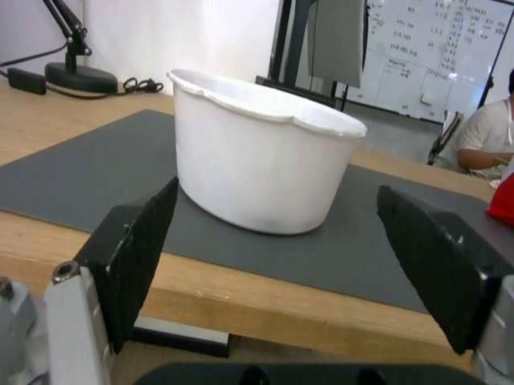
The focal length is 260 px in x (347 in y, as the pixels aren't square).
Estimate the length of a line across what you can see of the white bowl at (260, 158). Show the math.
True span ~ 17.5 cm
Edges: (175, 131), (339, 183)
Apparent span = sqrt((339 - 175)**2 + (183 - 131)**2) = 172 px
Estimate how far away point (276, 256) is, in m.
0.248
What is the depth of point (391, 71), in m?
2.741
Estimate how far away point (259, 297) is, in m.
0.211
